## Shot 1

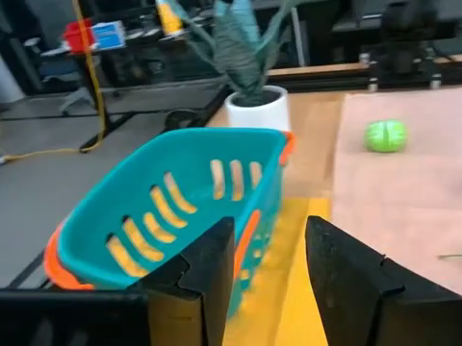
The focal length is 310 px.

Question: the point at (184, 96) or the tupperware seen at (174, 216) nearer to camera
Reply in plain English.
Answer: Should be the tupperware seen at (174, 216).

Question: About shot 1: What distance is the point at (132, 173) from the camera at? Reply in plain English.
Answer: 0.33 m from the camera.

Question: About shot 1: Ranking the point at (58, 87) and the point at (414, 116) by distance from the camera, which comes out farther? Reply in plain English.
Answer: The more distant is the point at (58, 87).

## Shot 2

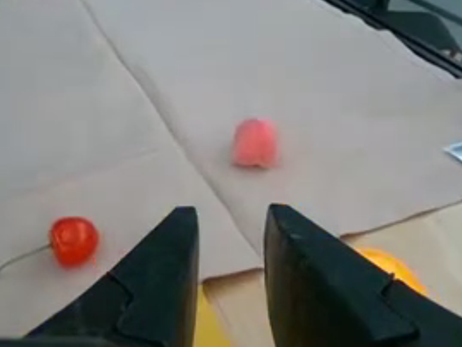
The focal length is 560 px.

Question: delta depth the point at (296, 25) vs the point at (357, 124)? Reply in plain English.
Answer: Approximately 0.13 m.

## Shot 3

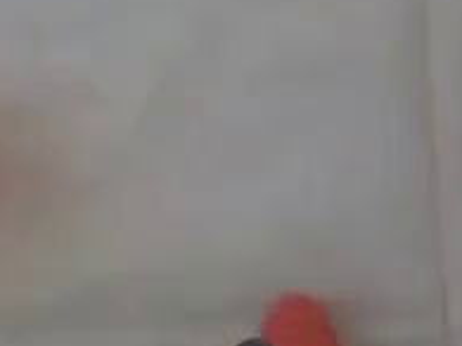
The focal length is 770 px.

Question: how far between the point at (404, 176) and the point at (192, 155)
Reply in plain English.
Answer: Around 0.05 m, point to point.

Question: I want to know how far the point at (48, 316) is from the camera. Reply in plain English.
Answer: The depth is 0.19 m.

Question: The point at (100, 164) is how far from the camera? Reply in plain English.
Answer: The point at (100, 164) sits about 0.20 m away.

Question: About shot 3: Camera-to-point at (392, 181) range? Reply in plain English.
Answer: Roughly 0.18 m.

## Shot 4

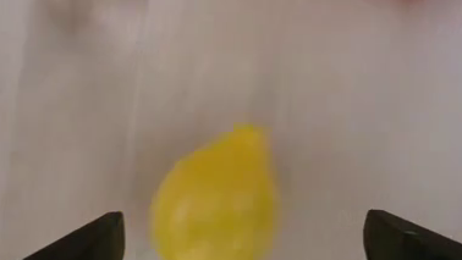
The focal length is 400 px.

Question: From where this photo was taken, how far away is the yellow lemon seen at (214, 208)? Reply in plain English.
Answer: It's roughly 0.13 m from the lens.

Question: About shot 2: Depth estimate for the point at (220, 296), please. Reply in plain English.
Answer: Somewhere near 0.27 m.

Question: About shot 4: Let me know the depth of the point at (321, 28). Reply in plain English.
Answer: 0.14 m.

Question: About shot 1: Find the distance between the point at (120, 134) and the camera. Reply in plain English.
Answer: The point at (120, 134) sits about 2.81 m away.

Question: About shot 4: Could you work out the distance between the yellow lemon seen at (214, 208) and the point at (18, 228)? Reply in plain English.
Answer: It's about 0.08 m.

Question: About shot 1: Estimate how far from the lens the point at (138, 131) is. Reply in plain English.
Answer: Its depth is about 2.82 m.

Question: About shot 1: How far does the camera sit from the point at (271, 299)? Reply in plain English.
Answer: About 0.27 m from the camera.

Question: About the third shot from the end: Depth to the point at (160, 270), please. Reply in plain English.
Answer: Around 0.08 m.

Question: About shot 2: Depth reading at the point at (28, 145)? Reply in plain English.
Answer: Somewhere near 0.36 m.

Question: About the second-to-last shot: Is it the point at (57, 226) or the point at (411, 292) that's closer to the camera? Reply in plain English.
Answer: Should be the point at (411, 292).

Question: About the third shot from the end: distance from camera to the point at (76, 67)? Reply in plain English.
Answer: The camera is 0.45 m from the point at (76, 67).

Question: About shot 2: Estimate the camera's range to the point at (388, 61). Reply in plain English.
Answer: Roughly 0.47 m.

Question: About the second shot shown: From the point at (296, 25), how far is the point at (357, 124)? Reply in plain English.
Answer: I get 0.17 m.

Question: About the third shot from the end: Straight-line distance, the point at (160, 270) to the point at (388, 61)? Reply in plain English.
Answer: I'd say 0.44 m.

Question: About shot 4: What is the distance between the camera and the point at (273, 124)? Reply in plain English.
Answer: Depth: 0.14 m.

